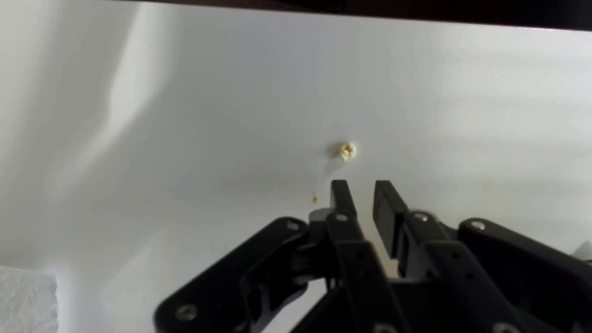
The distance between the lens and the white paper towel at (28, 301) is 19.5 cm.
